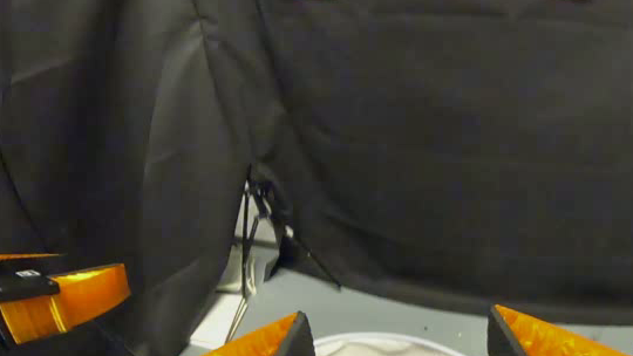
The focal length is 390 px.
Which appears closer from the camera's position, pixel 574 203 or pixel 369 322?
pixel 574 203

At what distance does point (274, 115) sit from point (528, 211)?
0.796 meters

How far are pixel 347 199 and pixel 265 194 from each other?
0.267 meters

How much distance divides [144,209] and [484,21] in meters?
1.093

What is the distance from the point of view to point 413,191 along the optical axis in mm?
993

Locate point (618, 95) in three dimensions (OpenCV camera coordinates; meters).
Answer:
(0.677, -0.202, 0.626)

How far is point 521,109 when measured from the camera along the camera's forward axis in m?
0.759

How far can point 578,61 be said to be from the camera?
642 mm

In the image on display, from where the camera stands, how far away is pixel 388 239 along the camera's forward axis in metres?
1.111

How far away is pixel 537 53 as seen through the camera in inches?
26.81

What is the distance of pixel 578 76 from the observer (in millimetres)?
657

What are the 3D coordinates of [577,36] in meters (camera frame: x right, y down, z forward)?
(0.562, -0.348, 0.618)

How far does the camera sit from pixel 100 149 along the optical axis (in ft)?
3.119

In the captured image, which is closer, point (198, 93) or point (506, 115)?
point (506, 115)

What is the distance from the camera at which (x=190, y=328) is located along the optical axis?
116.2 centimetres

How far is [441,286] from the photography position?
3.640 feet

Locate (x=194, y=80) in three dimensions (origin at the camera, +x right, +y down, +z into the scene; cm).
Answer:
(-38.5, -32.4, 106.9)

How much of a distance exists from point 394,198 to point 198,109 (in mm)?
661

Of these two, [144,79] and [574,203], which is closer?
[574,203]

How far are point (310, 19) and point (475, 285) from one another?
1.008 meters

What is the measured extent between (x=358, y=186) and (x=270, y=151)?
0.318 metres
